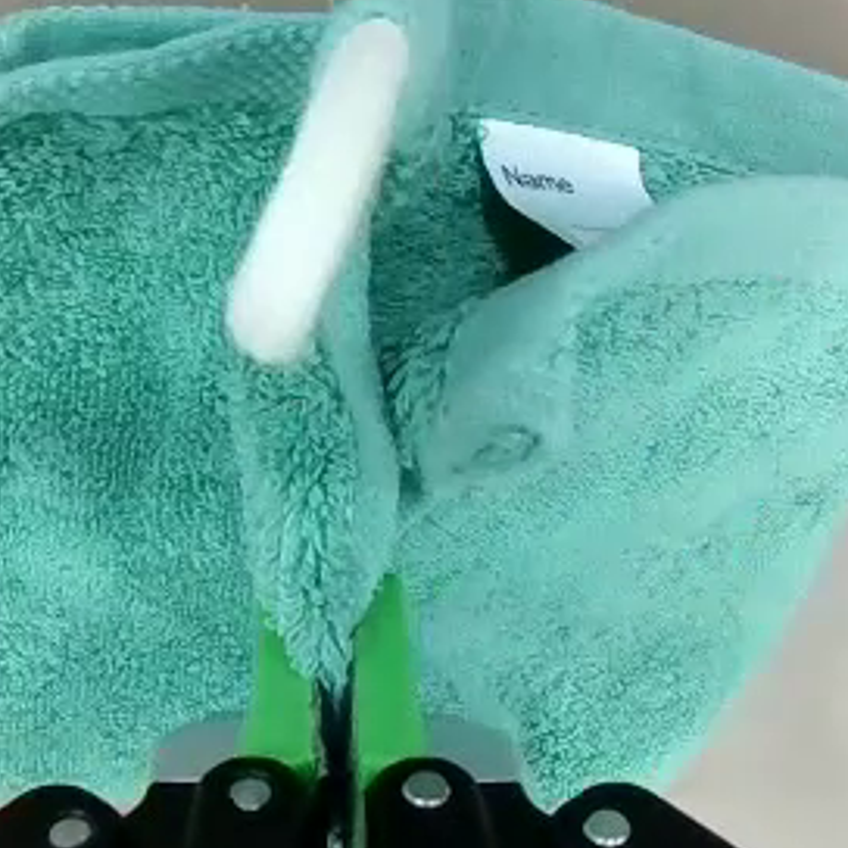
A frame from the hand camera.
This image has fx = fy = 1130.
Q1. Tell me the actual length of the white tag.
A1. Around 2.5 centimetres long.

Q2. Distance of the mint green towel located at (606, 450) relative to the white tag located at (578, 185)?
A2. Around 4.2 centimetres.

Q3. From this photo, how wide is the white tag?
A3. Probably around 1.4 centimetres.

Q4. What's the distance from my viewpoint to the mint green towel?
A4. 17.4 centimetres or so.

